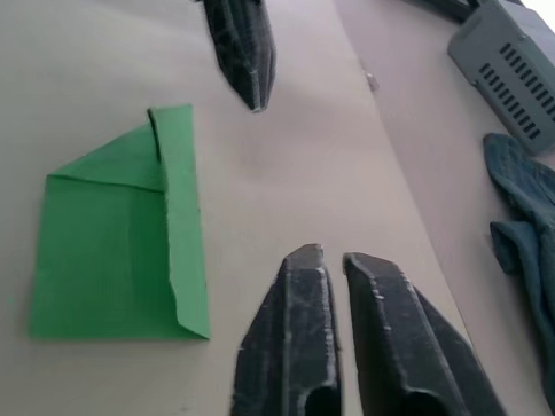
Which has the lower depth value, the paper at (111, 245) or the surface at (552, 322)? paper at (111, 245)
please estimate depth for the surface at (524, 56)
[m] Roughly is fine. 0.48
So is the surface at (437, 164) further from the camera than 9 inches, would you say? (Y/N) Y
